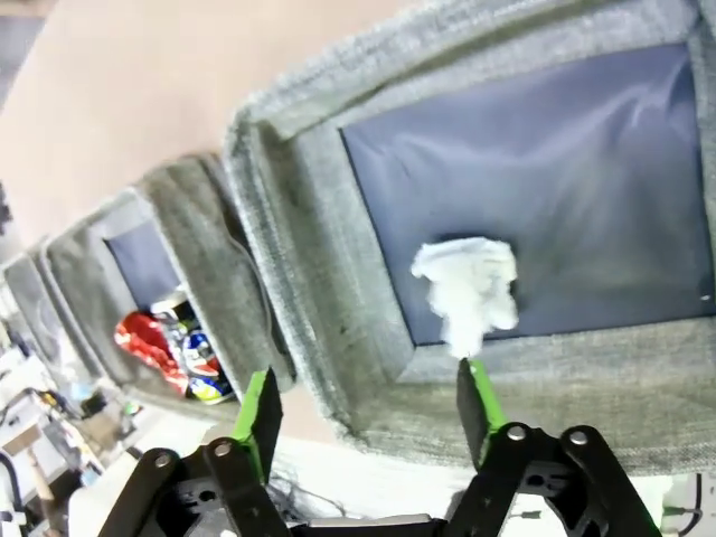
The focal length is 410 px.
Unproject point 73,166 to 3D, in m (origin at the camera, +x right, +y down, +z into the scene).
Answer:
(-0.369, -0.145, 0.431)

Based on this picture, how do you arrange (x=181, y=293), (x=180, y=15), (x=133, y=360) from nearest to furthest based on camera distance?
(x=180, y=15), (x=181, y=293), (x=133, y=360)

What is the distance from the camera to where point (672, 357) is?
7.44 inches

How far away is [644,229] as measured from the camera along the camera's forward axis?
0.182 meters

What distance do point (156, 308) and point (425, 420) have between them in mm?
267

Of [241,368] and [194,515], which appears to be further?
[241,368]

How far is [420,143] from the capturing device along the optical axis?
0.224 m

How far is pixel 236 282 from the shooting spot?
30.7 cm

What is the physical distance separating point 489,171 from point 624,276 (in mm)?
99

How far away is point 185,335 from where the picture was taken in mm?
361

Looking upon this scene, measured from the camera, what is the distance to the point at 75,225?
1.121 ft

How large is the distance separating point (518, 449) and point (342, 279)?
0.643 feet

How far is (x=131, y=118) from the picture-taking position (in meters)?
0.337

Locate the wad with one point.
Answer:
[470,290]

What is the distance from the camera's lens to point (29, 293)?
2.035 feet

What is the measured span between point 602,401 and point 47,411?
8.957 ft

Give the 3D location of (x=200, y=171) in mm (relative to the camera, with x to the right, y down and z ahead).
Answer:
(-121, -82, 297)

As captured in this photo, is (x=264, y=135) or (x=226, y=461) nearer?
(x=226, y=461)
